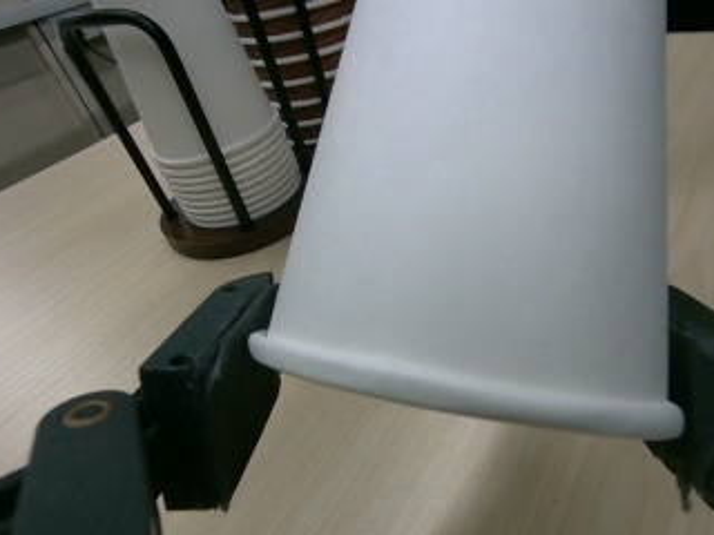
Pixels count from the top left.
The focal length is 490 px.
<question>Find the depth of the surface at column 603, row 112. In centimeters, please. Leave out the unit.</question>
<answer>6.6</answer>
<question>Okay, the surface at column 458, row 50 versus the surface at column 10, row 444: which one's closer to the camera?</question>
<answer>surface at column 458, row 50</answer>
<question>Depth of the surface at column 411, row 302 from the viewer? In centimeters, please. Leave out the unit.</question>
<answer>6.5</answer>
